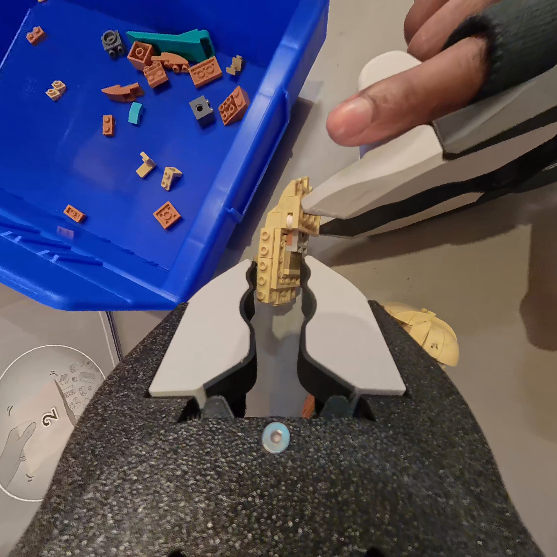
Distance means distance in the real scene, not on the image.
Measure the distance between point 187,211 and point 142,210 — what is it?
0.126 ft

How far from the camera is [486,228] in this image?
16.5 centimetres

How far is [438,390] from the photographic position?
0.063 metres

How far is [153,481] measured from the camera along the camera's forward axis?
0.143ft

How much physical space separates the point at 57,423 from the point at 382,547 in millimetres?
243

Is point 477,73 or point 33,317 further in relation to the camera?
point 33,317

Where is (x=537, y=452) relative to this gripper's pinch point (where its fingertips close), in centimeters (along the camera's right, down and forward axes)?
(16.8, 12.2, 0.7)

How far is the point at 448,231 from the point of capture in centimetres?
16.8

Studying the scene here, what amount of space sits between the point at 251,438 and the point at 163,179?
0.197 metres

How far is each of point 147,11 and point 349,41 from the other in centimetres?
16.7

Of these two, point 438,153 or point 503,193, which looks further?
point 503,193

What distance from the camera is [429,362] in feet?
0.229

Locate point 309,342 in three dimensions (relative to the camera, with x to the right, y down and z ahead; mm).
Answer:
(10, 21, 76)

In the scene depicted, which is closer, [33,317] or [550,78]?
[550,78]

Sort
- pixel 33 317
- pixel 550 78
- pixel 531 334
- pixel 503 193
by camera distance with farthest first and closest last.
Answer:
pixel 33 317, pixel 531 334, pixel 503 193, pixel 550 78

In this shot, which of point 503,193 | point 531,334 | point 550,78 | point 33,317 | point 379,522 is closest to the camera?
point 379,522

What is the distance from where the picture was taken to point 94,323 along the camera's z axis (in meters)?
0.187

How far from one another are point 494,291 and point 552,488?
0.128m

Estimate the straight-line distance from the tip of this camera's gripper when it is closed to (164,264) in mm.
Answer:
99

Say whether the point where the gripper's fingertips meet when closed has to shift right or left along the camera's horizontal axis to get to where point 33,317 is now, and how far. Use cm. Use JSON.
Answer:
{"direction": "left", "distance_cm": 20.2}

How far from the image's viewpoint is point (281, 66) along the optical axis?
0.448 feet

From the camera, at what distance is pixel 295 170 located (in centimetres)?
18.4

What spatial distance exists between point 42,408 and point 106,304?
0.169 metres

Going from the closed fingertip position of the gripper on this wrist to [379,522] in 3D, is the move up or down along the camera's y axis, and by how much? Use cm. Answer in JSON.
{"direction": "down", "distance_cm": 5.0}

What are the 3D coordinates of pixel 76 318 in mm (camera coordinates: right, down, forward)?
(-163, 32, 189)

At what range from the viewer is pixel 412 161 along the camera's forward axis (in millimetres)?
84

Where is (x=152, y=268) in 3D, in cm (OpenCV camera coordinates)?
(-9.2, -0.7, 17.0)
